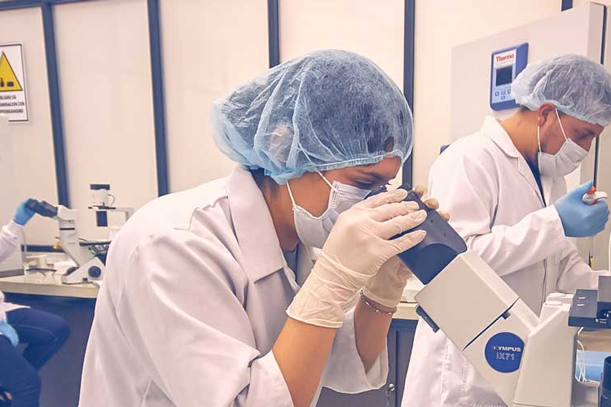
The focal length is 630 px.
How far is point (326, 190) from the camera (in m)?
0.867
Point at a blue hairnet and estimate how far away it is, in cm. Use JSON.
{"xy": [314, 116], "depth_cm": 82.1}
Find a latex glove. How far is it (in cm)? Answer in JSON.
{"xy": [356, 256], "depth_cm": 77.4}
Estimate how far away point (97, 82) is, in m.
2.687
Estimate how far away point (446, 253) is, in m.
0.776
